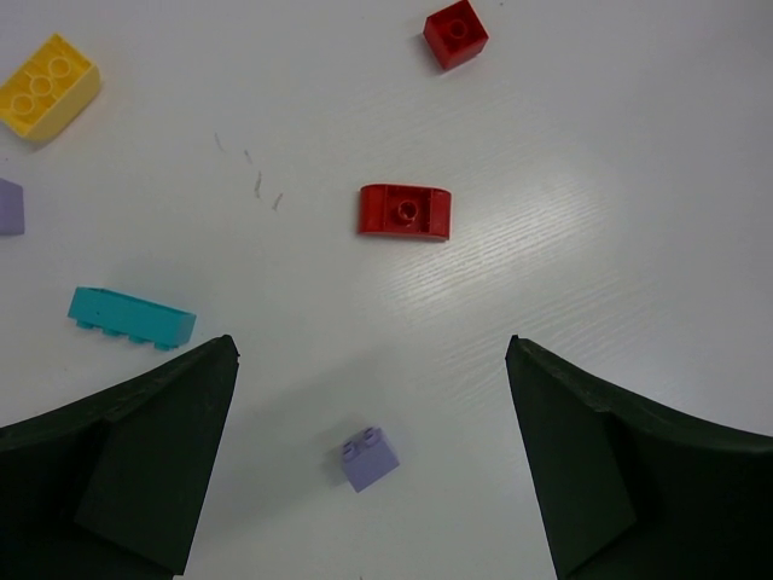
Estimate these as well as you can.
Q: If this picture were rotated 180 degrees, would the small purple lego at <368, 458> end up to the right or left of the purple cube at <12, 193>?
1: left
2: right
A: 1
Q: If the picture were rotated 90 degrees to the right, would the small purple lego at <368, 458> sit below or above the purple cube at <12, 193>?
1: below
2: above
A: 1
